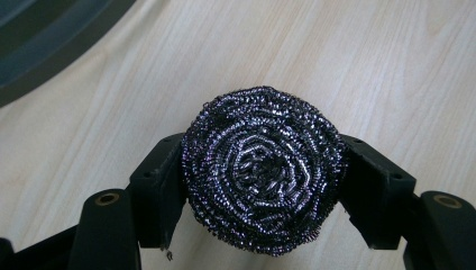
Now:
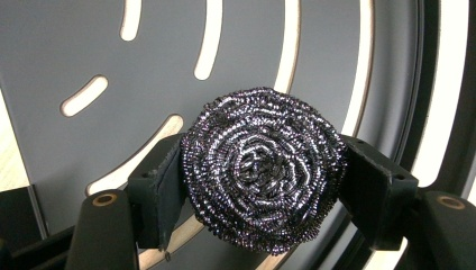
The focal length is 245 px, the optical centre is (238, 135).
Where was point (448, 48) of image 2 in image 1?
out of view
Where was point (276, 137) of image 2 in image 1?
moved
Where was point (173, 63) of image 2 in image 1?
out of view
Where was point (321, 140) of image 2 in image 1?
moved
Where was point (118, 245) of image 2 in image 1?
on the gripper
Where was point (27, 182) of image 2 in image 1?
out of view
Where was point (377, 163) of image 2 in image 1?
on the gripper
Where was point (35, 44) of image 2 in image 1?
out of view
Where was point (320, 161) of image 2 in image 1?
moved
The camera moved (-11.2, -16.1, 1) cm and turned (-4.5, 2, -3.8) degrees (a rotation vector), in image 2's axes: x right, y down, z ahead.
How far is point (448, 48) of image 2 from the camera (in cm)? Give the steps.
Same point in image 1: out of view, so can't triangulate
Estimated depth ≈ 12.0 cm
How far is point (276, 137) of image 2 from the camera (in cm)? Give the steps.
Same point in image 1: it moved, so can't triangulate
Estimated depth ≈ 7.9 cm
